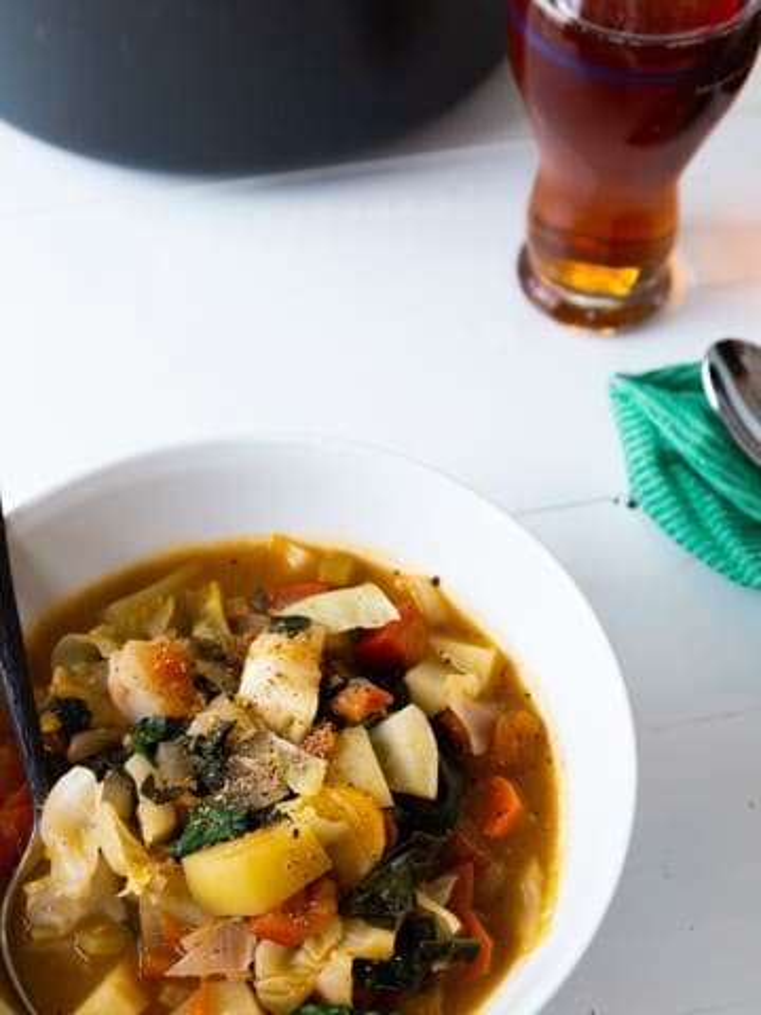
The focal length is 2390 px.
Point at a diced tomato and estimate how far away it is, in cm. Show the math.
Location: (299, 914)
Edges: (256, 935), (337, 893)
Span in pixels = sqrt((337 - 256)^2 + (935 - 893)^2) = 91 px
Actual span: about 2.6 cm
Distance = focal length * actual span / span in pixels = 2390 * 2.6 / 91 = 68.3 cm
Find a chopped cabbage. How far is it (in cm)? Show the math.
Location: (72, 832)
Edges: (70, 897), (77, 766)
Span in pixels = sqrt((77 - 70)^2 + (897 - 766)^2) = 131 px
Actual span: about 3.9 cm
Distance = focal length * actual span / span in pixels = 2390 * 3.9 / 131 = 71.2 cm
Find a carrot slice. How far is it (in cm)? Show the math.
Location: (360, 700)
Edges: (330, 707), (392, 694)
Span in pixels = sqrt((392 - 330)^2 + (707 - 694)^2) = 63 px
Actual span: about 1.9 cm
Distance = focal length * actual span / span in pixels = 2390 * 1.9 / 63 = 72.1 cm
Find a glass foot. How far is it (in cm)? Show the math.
Location: (595, 292)
Edges: (521, 284), (664, 301)
Span in pixels = sqrt((664 - 521)^2 + (301 - 284)^2) = 144 px
Actual span: about 5.4 cm
Distance = focal length * actual span / span in pixels = 2390 * 5.4 / 144 = 89.6 cm
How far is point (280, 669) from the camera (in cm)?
72.9
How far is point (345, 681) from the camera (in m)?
0.75
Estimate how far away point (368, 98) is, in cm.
89.7
